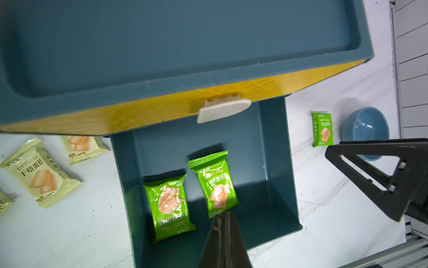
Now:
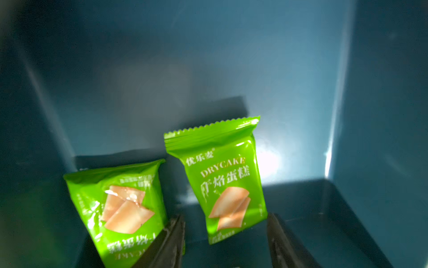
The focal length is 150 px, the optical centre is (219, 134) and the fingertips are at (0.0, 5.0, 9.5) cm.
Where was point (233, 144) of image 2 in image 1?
[217, 163]
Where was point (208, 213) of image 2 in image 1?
[208, 198]
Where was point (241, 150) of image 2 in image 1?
[221, 165]
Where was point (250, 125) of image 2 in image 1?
[224, 154]
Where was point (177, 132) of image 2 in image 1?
[194, 160]
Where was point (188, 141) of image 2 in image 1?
[198, 163]
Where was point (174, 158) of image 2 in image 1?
[192, 171]
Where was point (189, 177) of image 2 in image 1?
[200, 180]
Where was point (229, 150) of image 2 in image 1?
[216, 166]
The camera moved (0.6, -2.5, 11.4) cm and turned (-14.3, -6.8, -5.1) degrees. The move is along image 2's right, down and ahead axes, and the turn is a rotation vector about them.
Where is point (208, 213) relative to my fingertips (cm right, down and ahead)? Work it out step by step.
Match in image 1: (208, 198)
Lens distortion: small
With the camera's turn undone = (208, 198) rotated by (14.3, 6.8, 5.1) degrees = (222, 157)
Shift in y = 157 - 213 = -56 px
Pixels from centre = 157 - 134 = 23 px
Depth = (focal length * move down - pixels from centre * move ahead) / shift = (150 * (-2.5) - 23 * 11.4) / (-56) = (-375 - 262.2) / (-56) = -637.2 / (-56) = 11.4 cm
Right of the camera ≈ -0.9 cm
Down from the camera ≈ 5.6 cm
Offset = (right, down, depth) - fingertips = (-0.9, 5.6, 11.4) - (0.0, 5.0, 9.5) = (-0.9, 0.6, 1.9) cm
Would the fingertips close on that exact spot? maybe
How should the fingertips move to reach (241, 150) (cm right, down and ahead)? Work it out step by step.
Match in image 1: (221, 165)
Lens distortion: small, but non-square pixels can throw off triangulation
Estimated depth ≈ 10.6 cm
Right of the camera = (x - centre x) * depth / focal length = (241 - 219) * 10.6 / 150 = 1.6 cm
Down from the camera = (y - centre y) * depth / focal length = (150 - 134) * 10.6 / 150 = 1.1 cm
Offset = (right, down, depth) - fingertips = (1.6, 1.1, 10.6) - (0.0, 5.0, 9.5) = (1.6, -3.9, 1.1) cm
Would the fingertips close on that exact spot? no
